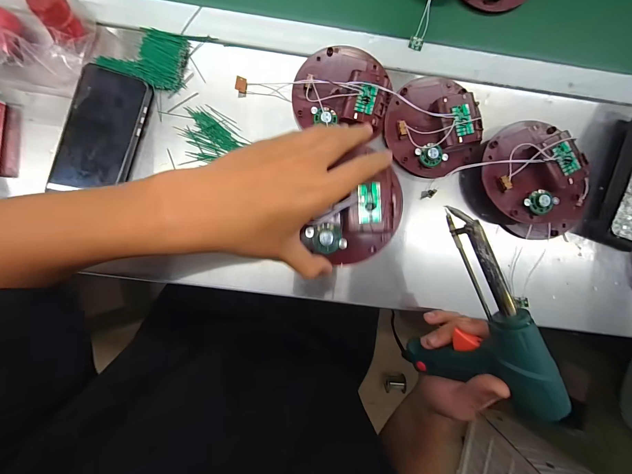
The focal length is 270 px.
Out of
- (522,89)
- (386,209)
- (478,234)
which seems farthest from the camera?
(522,89)

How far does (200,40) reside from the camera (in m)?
0.34

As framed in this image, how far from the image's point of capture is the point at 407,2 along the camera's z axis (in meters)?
0.44

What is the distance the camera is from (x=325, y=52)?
334 millimetres

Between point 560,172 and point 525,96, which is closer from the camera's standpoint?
point 560,172

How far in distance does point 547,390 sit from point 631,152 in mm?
327

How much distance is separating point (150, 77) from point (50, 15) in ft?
0.34

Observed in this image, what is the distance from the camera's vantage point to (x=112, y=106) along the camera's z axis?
1.049ft

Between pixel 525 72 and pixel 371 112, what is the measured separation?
0.22m

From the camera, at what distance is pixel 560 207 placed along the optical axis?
323 mm

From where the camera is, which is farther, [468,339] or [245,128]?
[245,128]

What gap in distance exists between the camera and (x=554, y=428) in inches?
29.66

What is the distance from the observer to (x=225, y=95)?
340 millimetres

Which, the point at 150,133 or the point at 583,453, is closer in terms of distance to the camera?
the point at 150,133

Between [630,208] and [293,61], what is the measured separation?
460mm

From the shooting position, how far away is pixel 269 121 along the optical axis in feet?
1.12

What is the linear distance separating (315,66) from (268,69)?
61 millimetres

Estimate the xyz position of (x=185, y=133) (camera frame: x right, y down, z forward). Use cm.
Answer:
(-16.1, -12.8, 33.8)

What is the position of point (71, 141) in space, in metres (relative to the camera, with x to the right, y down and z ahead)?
(-0.287, -0.112, 0.320)

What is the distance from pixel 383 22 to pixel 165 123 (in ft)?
1.30

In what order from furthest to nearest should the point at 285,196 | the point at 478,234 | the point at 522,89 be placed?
1. the point at 522,89
2. the point at 478,234
3. the point at 285,196

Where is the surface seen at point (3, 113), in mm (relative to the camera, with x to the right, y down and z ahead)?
(-369, -146, 323)

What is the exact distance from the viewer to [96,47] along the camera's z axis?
33.3cm
